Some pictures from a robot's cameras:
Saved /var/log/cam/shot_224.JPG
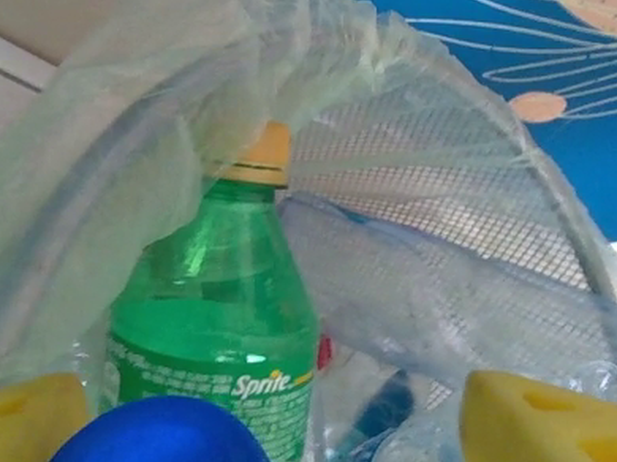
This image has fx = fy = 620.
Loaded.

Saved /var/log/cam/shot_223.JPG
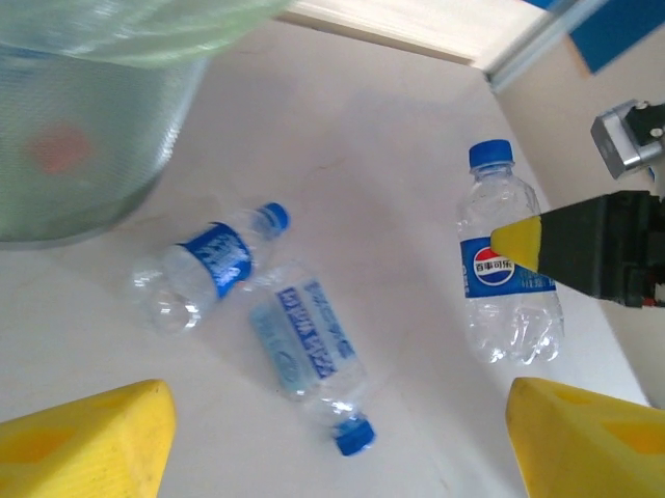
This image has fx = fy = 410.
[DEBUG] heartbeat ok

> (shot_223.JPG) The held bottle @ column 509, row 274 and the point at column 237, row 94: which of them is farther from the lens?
point at column 237, row 94
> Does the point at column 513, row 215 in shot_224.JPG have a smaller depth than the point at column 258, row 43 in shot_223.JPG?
Yes
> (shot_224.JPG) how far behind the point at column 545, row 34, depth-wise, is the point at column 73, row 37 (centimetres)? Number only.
5.6
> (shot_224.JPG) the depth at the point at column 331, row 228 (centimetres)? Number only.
27.5
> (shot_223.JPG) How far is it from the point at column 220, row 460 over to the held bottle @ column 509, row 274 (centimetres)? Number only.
24.7
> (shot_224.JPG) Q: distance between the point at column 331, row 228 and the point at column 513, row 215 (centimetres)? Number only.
7.5
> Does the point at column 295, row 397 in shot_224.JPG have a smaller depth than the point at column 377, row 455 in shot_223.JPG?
Yes
